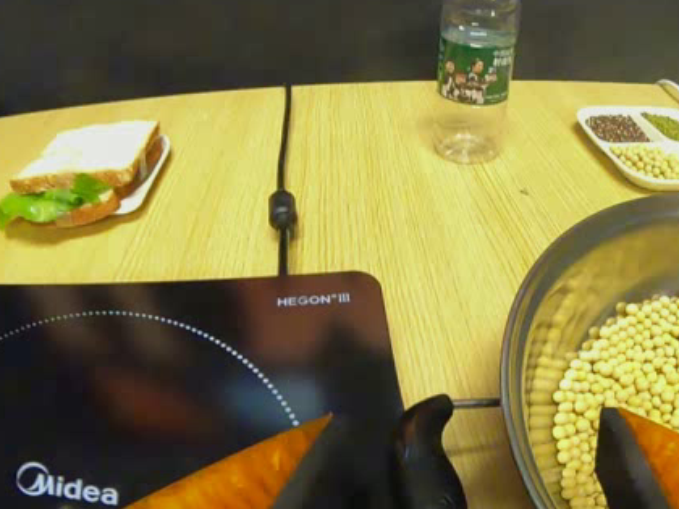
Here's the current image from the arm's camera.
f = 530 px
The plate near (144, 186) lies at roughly 16.6 inches from the camera.
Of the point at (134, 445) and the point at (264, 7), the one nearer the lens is the point at (134, 445).
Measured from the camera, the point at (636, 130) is 17.9 inches away.
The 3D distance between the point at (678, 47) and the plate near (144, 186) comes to 29.1 inches.
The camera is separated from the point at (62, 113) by 23.7 inches.
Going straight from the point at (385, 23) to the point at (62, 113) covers 17.7 inches.
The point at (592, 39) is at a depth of 23.1 inches.
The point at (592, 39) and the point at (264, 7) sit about 17.5 inches from each other.
